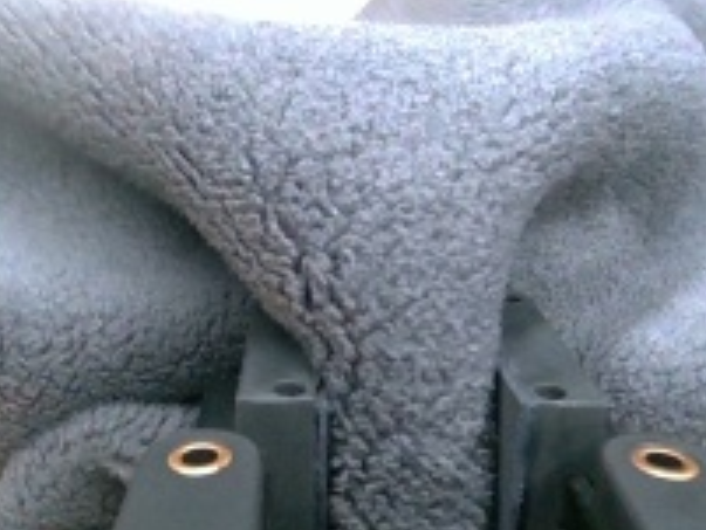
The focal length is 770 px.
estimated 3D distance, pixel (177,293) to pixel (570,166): 5.5 centimeters
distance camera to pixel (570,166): 9.9 centimeters
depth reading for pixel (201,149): 9.2 centimeters
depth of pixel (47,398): 10.2 centimeters
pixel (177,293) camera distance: 10.5 centimeters
